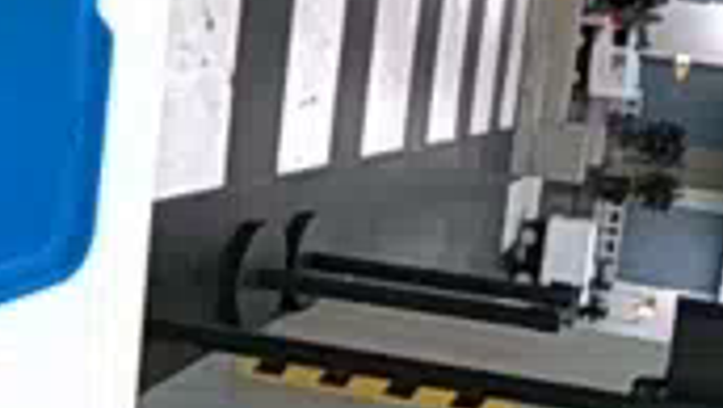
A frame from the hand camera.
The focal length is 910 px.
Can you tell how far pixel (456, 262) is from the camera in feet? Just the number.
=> 17.7
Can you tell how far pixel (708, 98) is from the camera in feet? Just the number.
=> 38.6
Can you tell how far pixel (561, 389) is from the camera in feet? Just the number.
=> 5.4
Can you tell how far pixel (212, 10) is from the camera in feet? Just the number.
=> 7.5
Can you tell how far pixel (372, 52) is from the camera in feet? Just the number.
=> 11.1
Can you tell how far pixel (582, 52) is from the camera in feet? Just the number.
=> 30.0
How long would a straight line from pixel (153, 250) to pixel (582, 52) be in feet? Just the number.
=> 25.1
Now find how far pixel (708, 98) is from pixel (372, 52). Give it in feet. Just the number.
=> 31.6
